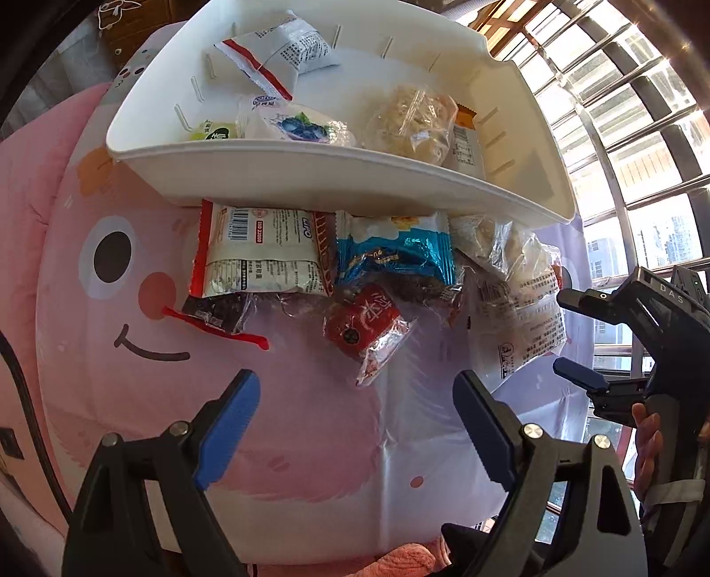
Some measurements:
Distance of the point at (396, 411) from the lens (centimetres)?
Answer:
Approx. 19.3cm
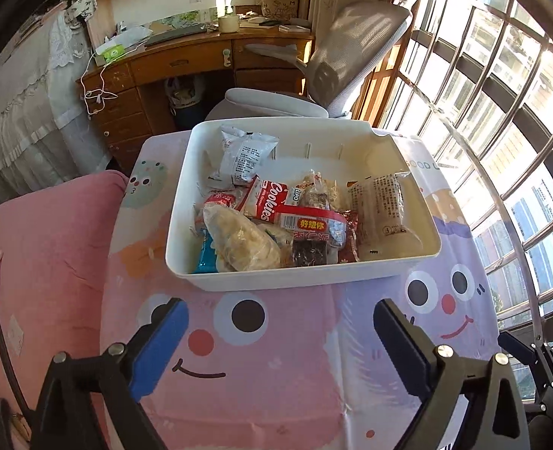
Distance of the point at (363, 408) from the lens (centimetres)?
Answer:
Approx. 20.9cm
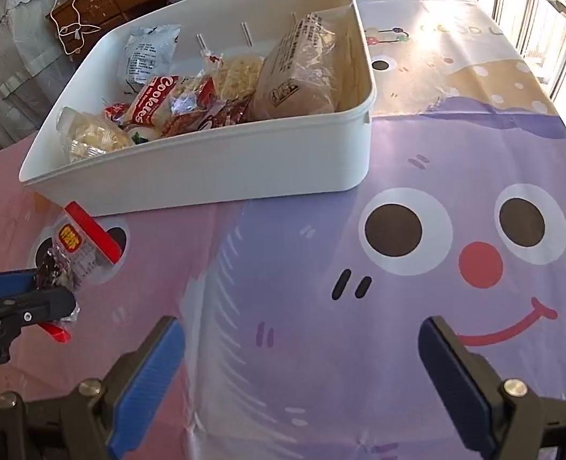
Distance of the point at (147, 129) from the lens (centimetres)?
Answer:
Approx. 27.8cm
